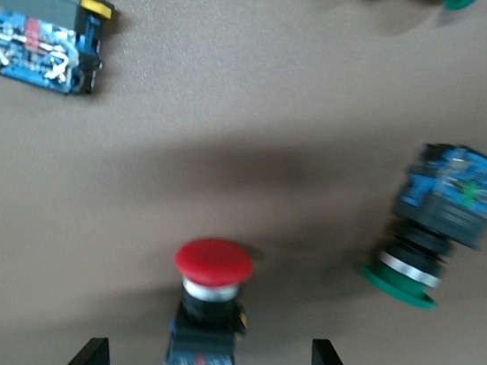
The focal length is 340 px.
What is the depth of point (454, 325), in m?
0.21
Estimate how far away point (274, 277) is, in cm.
19.6
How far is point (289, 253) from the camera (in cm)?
19.2
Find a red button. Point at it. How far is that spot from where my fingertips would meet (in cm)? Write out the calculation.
Where the fingertips would meet: at (211, 346), depth ≈ 16.4 cm
Red button: at (213, 263), depth ≈ 16.9 cm
Forward = object depth − fingertip depth = 16.9 − 16.4 = 0.5 cm
Right of the fingertips ≈ 0.1 cm
Down from the fingertips ≈ -3.9 cm
Distance = √(forward² + right² + down²) = √(0.5² + 0.1² + (-3.9)²) = 3.9 cm
